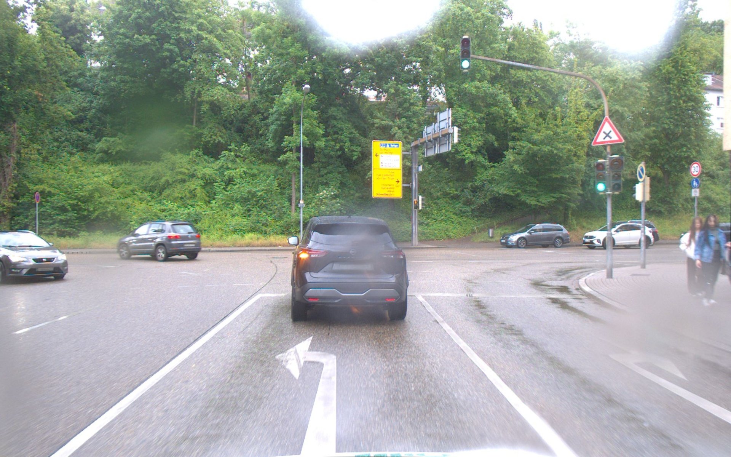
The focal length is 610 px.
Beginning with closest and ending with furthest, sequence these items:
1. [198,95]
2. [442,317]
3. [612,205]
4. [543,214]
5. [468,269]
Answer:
[442,317] < [468,269] < [543,214] < [198,95] < [612,205]

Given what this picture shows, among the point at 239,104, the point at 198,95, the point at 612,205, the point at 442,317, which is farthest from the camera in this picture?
the point at 239,104

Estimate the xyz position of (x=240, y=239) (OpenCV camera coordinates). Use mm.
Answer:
(-8535, 924, 40150)

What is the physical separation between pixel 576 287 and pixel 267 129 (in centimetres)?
3735

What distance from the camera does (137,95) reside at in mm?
55741

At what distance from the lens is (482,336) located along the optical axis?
8496 millimetres

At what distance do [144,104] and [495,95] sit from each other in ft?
98.2

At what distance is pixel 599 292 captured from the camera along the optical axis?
13.6 metres

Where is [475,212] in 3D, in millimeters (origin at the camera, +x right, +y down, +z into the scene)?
(8205, -939, 48492)

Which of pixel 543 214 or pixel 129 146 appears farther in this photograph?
pixel 129 146

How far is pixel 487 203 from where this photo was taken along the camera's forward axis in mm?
48089

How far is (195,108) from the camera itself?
5446cm

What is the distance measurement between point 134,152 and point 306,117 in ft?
57.4

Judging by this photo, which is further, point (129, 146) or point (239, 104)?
point (239, 104)

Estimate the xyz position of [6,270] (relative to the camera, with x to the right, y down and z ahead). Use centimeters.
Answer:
(-1049, 125, 1766)

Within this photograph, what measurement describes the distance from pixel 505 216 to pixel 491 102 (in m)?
8.75

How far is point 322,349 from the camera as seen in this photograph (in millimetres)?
8518

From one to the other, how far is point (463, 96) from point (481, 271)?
3194 cm

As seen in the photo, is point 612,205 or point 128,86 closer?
point 128,86

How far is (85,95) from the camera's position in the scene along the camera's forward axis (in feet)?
176

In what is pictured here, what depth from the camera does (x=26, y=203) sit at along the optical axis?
38947 mm

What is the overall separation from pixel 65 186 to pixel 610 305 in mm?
36950

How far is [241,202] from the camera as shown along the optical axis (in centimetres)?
4367
